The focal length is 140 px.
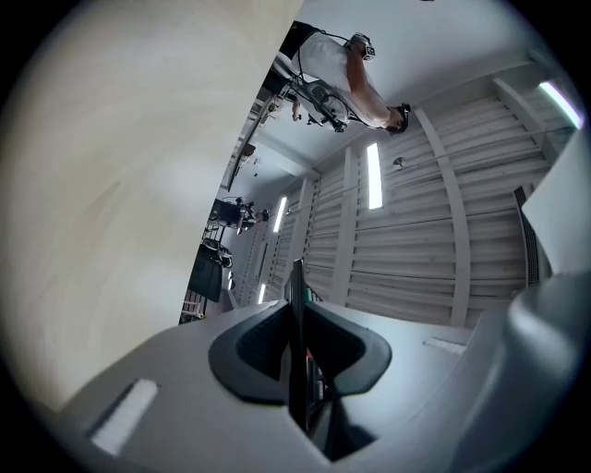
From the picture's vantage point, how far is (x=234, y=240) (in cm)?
538.5

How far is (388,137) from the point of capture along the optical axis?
236.7cm

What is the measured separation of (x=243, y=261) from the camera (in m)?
5.431

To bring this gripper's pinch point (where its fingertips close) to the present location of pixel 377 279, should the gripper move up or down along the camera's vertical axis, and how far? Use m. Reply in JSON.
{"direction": "down", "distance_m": 0.666}

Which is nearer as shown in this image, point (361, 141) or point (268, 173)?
point (361, 141)

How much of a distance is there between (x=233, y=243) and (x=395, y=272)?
17.582 feet

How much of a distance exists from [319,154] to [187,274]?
4.043 meters

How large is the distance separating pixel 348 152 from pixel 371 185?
5.647ft

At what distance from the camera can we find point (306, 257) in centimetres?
373.6

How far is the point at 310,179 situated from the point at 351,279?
334.2cm

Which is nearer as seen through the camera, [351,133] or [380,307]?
[380,307]

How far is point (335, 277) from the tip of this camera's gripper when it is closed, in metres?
2.531

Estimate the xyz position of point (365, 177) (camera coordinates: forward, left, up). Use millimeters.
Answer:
(2731, -1564, 1242)

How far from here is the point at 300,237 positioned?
3.930 meters

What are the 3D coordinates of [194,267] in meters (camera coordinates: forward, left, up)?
(1.093, 0.905, -0.302)

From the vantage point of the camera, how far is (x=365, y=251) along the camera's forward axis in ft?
7.567

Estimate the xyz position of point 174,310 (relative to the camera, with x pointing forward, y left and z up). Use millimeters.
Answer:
(401, 461, -298)

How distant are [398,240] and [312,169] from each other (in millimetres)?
3204

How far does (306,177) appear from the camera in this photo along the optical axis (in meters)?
4.365

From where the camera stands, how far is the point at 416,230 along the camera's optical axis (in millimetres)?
1631

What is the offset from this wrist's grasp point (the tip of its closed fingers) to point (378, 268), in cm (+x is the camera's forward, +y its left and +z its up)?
(190.1, -135.2, -49.6)

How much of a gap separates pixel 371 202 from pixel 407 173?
1119mm

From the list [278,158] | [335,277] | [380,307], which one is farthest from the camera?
[278,158]

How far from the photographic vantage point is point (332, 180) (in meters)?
3.703

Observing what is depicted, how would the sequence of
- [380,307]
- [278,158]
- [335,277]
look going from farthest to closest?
1. [278,158]
2. [335,277]
3. [380,307]

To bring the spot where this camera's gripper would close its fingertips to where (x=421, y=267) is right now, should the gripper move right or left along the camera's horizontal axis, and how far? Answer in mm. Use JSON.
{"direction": "right", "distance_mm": 1706}
